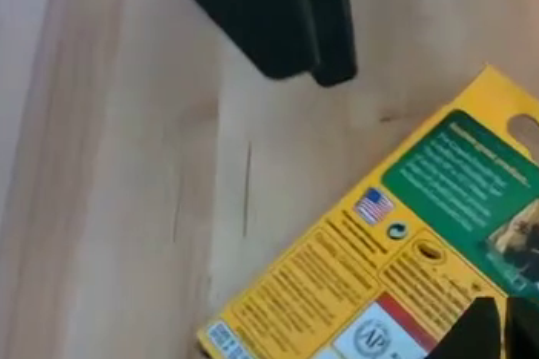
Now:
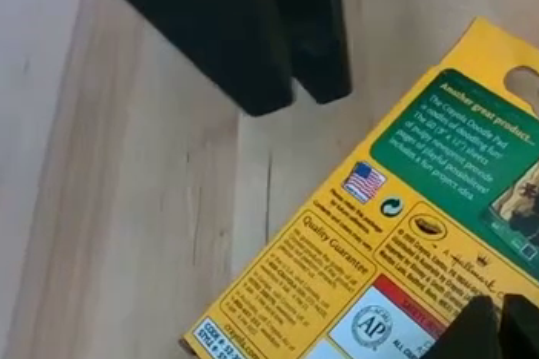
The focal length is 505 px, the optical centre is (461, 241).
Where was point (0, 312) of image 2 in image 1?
[30, 307]
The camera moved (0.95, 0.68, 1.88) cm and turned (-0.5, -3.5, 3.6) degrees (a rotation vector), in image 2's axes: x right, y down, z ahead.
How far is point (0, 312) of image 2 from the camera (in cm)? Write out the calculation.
Same point in image 1: (30, 307)
Lens distortion: too large to triangulate
Estimated depth ≈ 13.9 cm
